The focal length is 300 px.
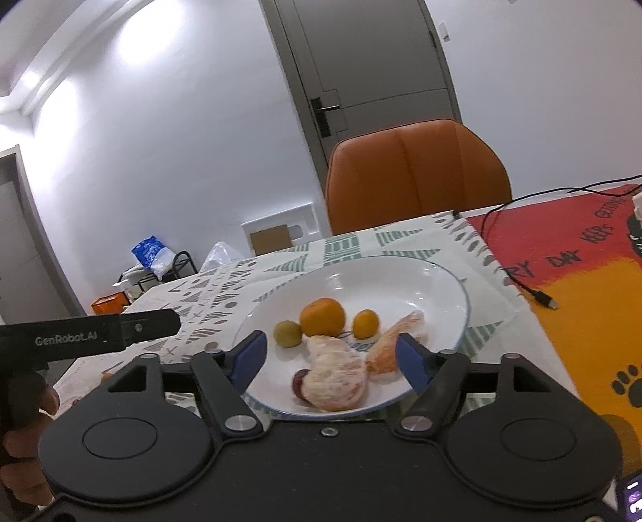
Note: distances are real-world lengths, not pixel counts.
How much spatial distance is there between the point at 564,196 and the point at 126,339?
64.2 cm

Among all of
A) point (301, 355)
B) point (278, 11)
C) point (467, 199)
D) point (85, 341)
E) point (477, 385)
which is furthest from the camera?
point (278, 11)

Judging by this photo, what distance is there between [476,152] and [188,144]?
5.321 ft

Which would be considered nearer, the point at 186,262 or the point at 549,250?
the point at 549,250

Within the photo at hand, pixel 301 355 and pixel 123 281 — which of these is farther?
pixel 123 281

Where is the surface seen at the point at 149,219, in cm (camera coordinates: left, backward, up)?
(127.3, -181.7, 32.1)

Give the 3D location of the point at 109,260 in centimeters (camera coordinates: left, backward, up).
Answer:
(181.2, -197.7, 3.8)

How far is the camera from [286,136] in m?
1.56

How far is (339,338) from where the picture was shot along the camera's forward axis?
0.901ft

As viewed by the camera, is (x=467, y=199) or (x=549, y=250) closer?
(x=549, y=250)

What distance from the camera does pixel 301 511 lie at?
1.36 inches

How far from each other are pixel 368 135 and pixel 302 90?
3.163ft

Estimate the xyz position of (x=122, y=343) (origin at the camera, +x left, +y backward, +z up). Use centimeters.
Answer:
(11.8, -13.6, -4.4)

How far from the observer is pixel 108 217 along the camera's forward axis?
1.82 meters

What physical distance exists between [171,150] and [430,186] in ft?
5.34

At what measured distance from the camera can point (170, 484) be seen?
3.5cm

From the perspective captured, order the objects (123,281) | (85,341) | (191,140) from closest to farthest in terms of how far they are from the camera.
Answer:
(85,341)
(191,140)
(123,281)

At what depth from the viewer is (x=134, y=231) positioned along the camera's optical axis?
186.0 centimetres

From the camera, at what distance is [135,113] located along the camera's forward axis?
4.881ft

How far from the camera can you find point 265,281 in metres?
0.44

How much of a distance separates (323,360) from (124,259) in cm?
238.3

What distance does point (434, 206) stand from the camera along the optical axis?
0.74m

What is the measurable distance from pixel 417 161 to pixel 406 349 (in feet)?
2.33
